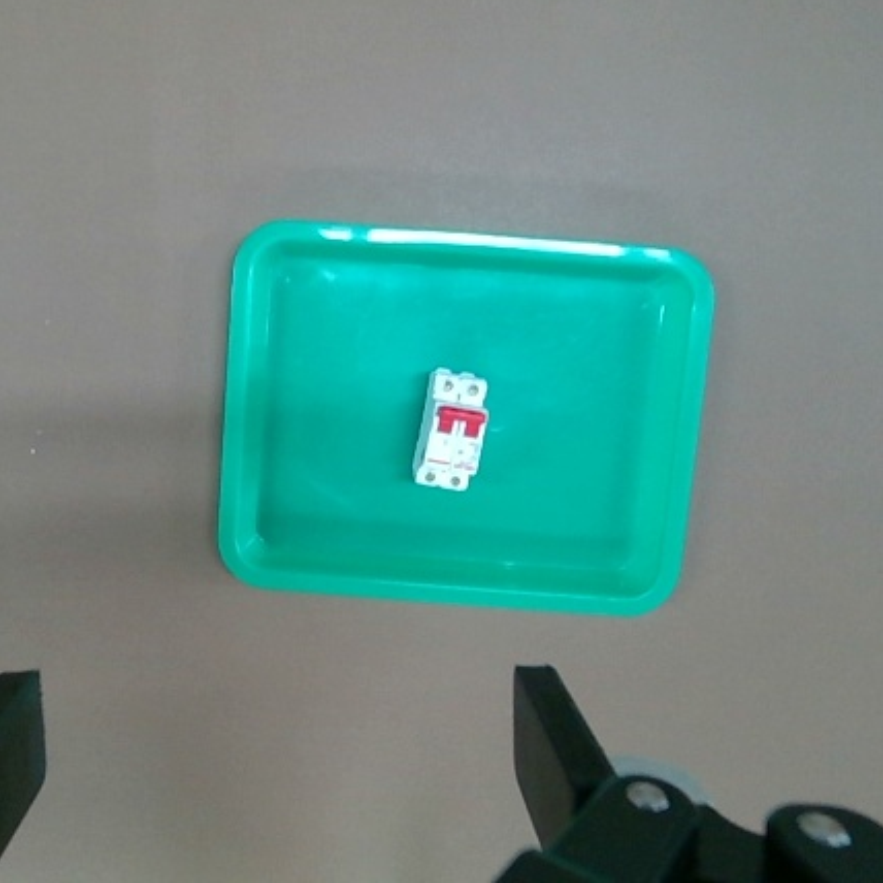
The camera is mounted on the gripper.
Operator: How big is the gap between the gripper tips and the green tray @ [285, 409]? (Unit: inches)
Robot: about 17.0 in
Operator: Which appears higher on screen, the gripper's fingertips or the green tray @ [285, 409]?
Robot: the green tray @ [285, 409]
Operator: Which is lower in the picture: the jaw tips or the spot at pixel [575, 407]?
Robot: the jaw tips
